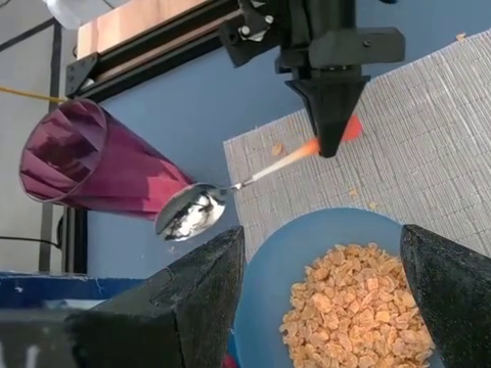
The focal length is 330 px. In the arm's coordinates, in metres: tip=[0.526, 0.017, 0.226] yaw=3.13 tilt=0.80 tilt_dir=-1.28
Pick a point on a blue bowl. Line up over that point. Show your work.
Blue bowl: pixel (331, 226)
Going straight down, the gripper lands at: (375, 293)
Offset right in the picture ≈ -0.033 m
Offset up in the picture ≈ 0.058 m
Picture right, in the arm's axes = (cos(yaw), sin(yaw)) = (cos(3.13), sin(3.13)) = (-1.000, 0.012)
Picture up, in the arm's axes = (-sin(yaw), cos(yaw)) = (-0.012, -1.000)
Move = offset right × picture right + offset up × picture up = -0.033 × (-1.000, 0.012) + 0.058 × (-0.012, -1.000) = (0.032, -0.058) m
Goal = tip + move = (0.526, 0.017) + (0.032, -0.058) = (0.558, -0.041) m
Length of the move = √(0.032² + (-0.058)²) = 0.066 m
Lined up before moving (within 0.02 m)? 0.066 ≥ 0.02, so no
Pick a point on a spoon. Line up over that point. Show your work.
Spoon: pixel (191, 213)
Going straight down, the gripper lands at: (375, 293)
Offset right in the picture ≈ -0.138 m
Offset up in the picture ≈ 0.062 m
Picture right, in the arm's axes = (cos(yaw), sin(yaw)) = (cos(3.13), sin(3.13)) = (-1.000, 0.012)
Picture up, in the arm's axes = (-sin(yaw), cos(yaw)) = (-0.012, -1.000)
Move = offset right × picture right + offset up × picture up = -0.138 × (-1.000, 0.012) + 0.062 × (-0.012, -1.000) = (0.137, -0.064) m
Goal = tip + move = (0.526, 0.017) + (0.137, -0.064) = (0.663, -0.047) m
Length of the move = √(0.137² + (-0.064)²) = 0.151 m
Lined up before moving (within 0.02 m)? 0.151 ≥ 0.02, so no
